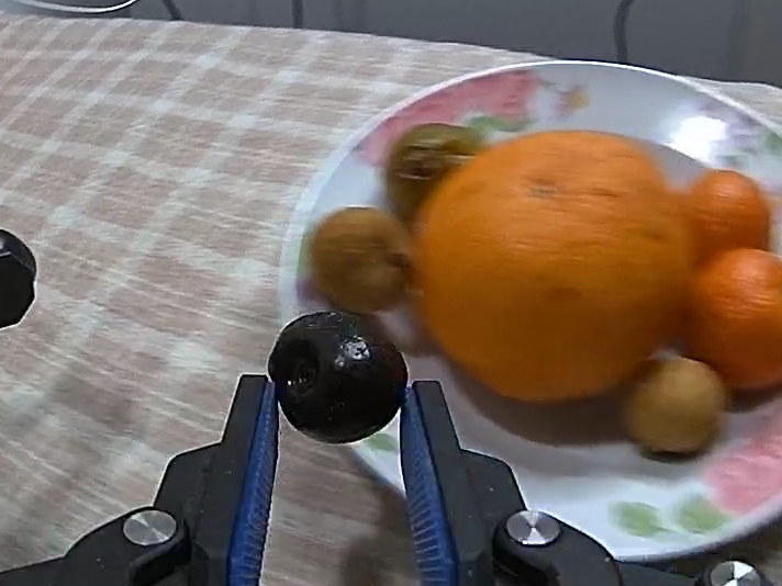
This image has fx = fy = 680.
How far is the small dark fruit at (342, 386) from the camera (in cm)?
11.8
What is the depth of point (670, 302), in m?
0.14
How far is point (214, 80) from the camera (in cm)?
32.7
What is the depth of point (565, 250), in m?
0.14
